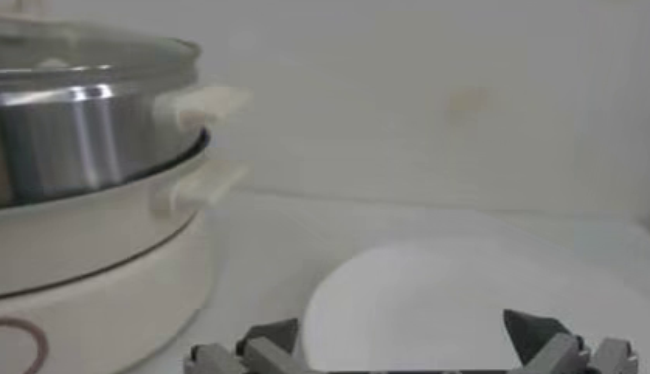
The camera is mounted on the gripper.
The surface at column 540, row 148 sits 67.3 cm from the camera.
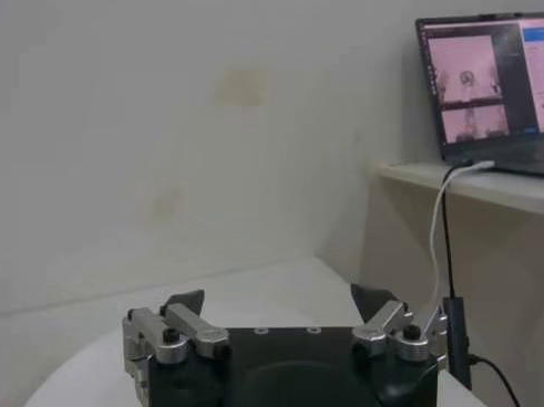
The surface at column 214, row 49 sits 62.2 cm from the camera.
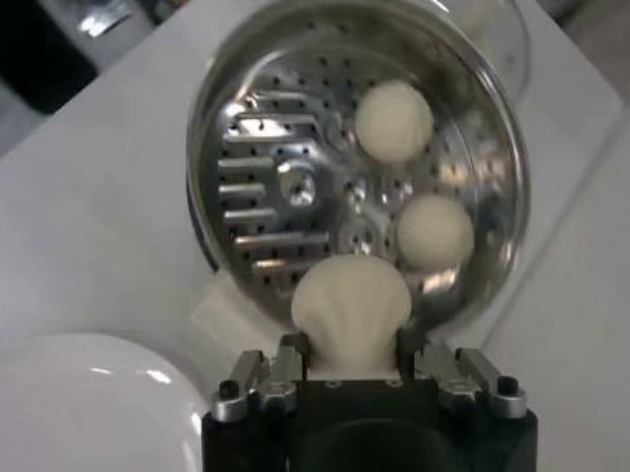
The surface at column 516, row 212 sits 38.4 cm from the camera.
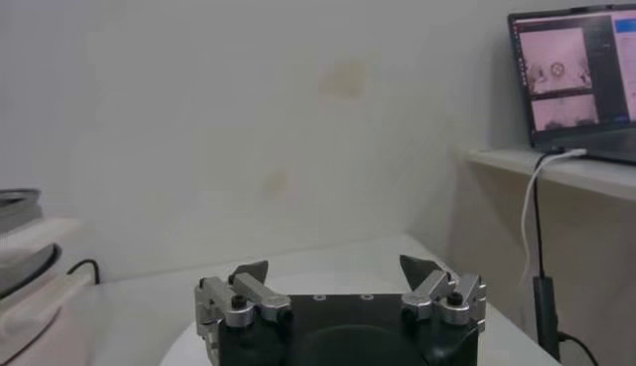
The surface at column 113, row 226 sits 60.4 cm from the camera.
